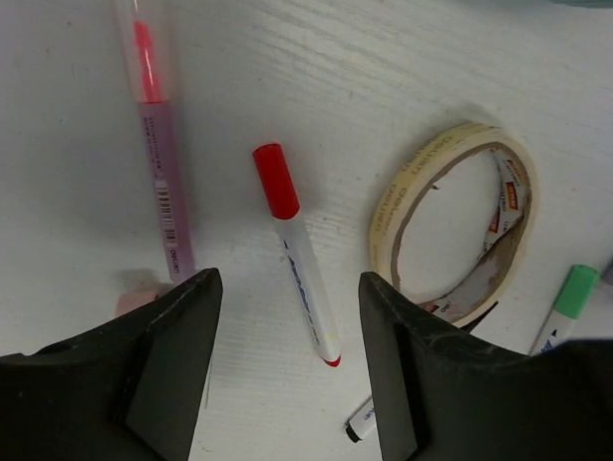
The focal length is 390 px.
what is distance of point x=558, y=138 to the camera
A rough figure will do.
19 centimetres
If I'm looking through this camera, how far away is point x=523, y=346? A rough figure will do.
25 centimetres
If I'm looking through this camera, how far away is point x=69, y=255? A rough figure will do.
17 centimetres
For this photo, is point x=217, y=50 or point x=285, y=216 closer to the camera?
point x=217, y=50
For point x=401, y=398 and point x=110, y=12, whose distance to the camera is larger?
point x=110, y=12
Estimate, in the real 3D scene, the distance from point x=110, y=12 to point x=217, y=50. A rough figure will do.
4 centimetres
